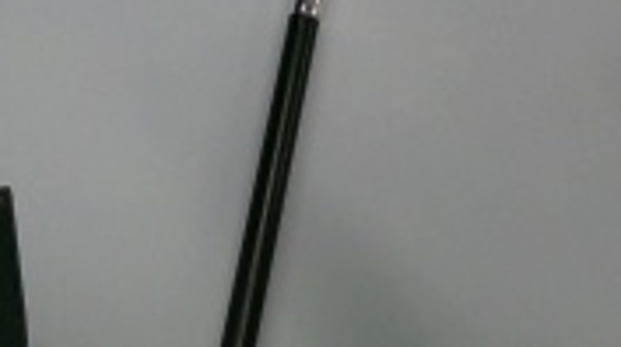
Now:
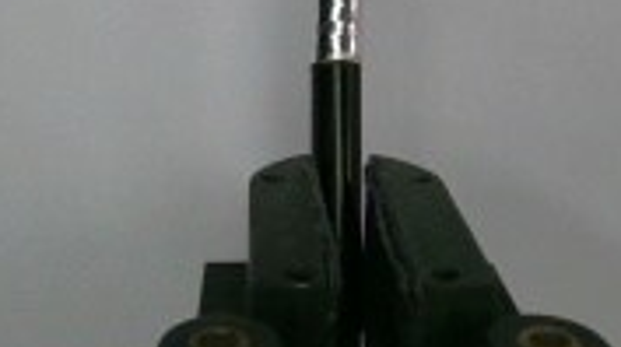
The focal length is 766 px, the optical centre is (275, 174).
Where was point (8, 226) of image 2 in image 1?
[39, 129]
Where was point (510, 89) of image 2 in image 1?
[411, 61]
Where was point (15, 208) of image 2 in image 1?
[45, 117]
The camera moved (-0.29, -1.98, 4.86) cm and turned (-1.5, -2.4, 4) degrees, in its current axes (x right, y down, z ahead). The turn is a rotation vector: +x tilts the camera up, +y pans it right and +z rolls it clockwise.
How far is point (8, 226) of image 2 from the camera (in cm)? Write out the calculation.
In image 1: (39, 129)
Lens distortion: small
Without the rotation = (39, 129) rotated by (1.5, 2.4, -4) degrees = (70, 125)
Disparity in y = 125 − 226 = -101 px
Pixels from centre = 125 − 174 = -49 px
Depth = (focal length × move down − pixels from centre × move ahead) / disparity = (766 × (-1.98) − (-49) × 4.86) / (-101) = (-1516.68 − (-238.14)) / (-101) = -1278.54 / (-101) = 12.7 cm
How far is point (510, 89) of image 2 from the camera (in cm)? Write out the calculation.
In image 1: (411, 61)
Lens distortion: small
Without the rotation = (411, 61) rotated by (1.5, 2.4, -4) degrees = (436, 29)
Disparity in x = 436 − 510 = -74 px
Pixels from centre = 436 − 275 = 161 px
Depth = (focal length × move right − pixels from centre × move ahead) / disparity = (766 × (-0.29) − 161 × 4.86) / (-74) = (-222.14 − 782.46) / (-74) = -1004.6 / (-74) = 13.6 cm
